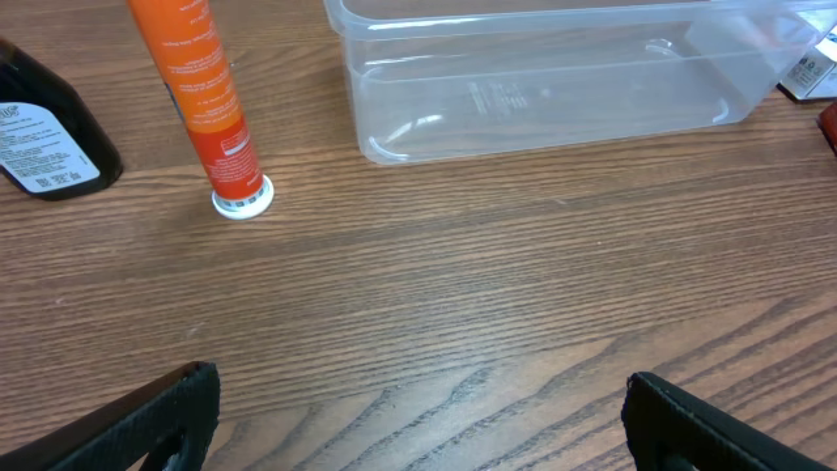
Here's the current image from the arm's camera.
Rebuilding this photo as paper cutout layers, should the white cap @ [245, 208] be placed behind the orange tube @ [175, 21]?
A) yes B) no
A) yes
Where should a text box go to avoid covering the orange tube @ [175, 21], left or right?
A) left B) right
B) right
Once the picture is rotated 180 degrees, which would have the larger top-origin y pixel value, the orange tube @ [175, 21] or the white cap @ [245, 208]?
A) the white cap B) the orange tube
B) the orange tube
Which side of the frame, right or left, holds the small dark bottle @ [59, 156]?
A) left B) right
A) left
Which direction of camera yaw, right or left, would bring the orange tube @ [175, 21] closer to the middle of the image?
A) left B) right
A) left
